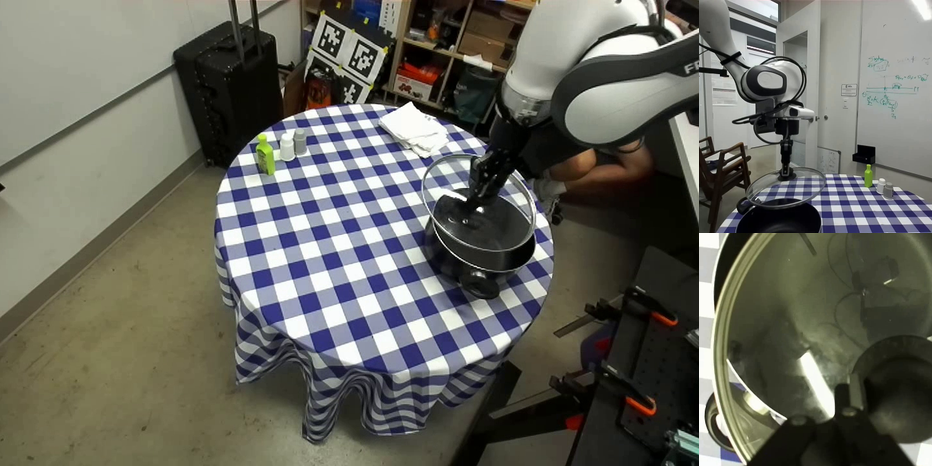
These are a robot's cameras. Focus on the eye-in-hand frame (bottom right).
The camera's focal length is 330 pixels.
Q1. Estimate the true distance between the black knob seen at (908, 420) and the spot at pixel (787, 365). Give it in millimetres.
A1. ~104 mm

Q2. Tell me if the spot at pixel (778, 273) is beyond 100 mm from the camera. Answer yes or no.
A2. yes

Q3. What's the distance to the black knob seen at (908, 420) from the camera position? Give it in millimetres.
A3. ~157 mm

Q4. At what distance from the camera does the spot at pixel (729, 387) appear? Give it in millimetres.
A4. ~235 mm

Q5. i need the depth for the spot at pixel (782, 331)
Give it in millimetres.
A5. ~232 mm

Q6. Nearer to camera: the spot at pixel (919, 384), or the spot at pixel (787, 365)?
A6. the spot at pixel (919, 384)

